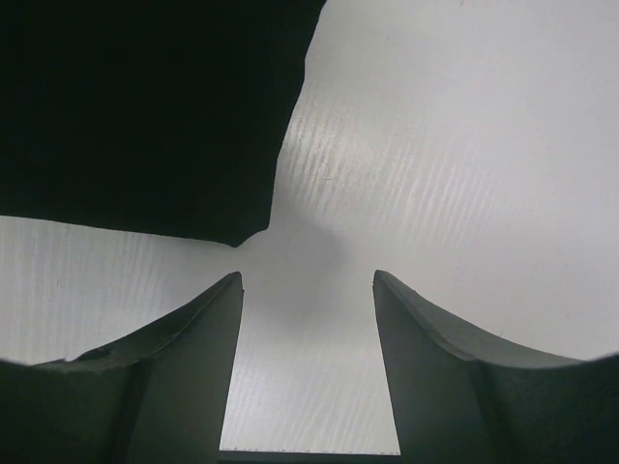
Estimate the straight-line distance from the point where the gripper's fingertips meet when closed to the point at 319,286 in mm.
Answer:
32

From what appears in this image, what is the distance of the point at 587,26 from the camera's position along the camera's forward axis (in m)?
0.174

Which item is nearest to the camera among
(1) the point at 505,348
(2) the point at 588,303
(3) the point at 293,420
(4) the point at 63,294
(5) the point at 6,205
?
(1) the point at 505,348

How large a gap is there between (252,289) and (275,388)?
0.192ft

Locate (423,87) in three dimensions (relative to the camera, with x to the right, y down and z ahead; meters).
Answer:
(0.049, -0.065, 0.164)

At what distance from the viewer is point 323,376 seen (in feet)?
0.645

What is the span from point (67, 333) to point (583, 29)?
0.894 feet

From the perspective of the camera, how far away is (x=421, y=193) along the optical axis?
7.05 inches

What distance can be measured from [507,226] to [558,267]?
0.161ft

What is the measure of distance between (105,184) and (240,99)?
6.0 cm

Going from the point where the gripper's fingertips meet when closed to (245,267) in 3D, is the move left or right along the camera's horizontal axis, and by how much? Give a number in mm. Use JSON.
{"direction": "left", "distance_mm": 29}

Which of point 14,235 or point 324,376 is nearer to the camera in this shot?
point 14,235

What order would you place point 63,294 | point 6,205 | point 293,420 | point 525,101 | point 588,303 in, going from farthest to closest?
point 588,303, point 293,420, point 525,101, point 63,294, point 6,205

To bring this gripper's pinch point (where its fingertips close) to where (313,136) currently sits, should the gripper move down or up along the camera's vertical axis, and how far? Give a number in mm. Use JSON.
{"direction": "up", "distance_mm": 59}

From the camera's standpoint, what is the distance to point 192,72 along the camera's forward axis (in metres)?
0.139

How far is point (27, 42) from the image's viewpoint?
0.408 ft

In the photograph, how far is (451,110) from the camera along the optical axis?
0.170 m

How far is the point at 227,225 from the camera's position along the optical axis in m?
0.159

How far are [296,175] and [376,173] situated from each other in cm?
3.7

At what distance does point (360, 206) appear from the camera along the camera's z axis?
0.173m

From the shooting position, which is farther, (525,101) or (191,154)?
(525,101)

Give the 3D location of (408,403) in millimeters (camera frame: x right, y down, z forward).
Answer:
(25, 44, 97)

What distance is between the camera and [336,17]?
147mm

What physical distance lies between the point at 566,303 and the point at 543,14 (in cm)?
16.0

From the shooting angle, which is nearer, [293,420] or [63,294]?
[63,294]

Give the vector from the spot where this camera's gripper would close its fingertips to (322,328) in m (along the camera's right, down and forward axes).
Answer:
(0.007, 0.029, 0.038)

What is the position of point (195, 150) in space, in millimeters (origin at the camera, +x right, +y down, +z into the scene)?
(-46, -34, 148)
